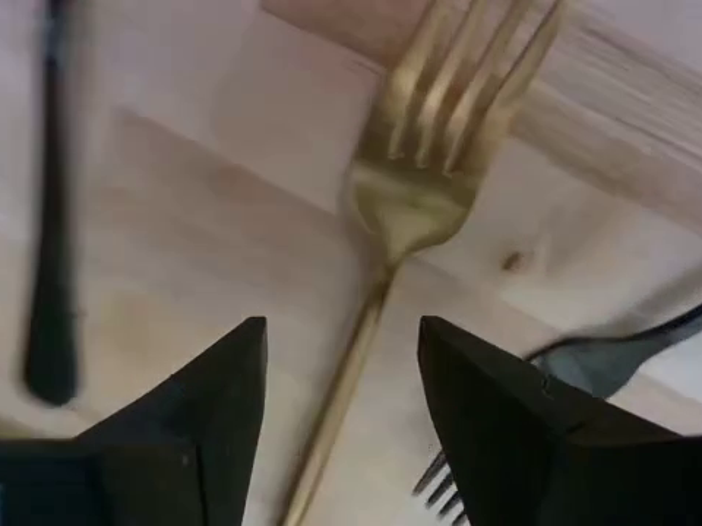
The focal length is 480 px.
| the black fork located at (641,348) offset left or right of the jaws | 2.6 inches to the right. |
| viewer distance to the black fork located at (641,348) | 4.3 inches. |
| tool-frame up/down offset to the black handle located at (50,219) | 1.0 inches up. |
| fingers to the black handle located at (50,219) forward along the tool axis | 0.5 inches. |
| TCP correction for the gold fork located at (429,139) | 0.6 inches to the right and 1.7 inches up. |
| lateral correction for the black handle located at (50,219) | 2.8 inches to the left. |
